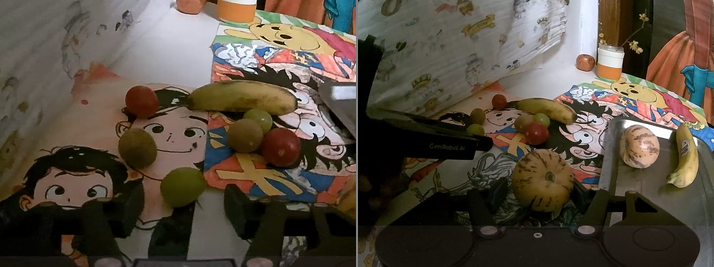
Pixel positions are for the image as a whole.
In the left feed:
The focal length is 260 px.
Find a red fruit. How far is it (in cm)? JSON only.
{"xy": [142, 101], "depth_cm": 22.6}
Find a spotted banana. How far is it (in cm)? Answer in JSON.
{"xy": [243, 97], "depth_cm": 23.5}
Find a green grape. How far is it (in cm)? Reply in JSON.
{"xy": [182, 187], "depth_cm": 15.5}
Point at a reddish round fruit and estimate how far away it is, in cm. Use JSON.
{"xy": [191, 0], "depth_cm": 49.4}
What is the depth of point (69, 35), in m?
0.178
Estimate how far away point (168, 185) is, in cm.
15.6
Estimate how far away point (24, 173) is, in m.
0.164
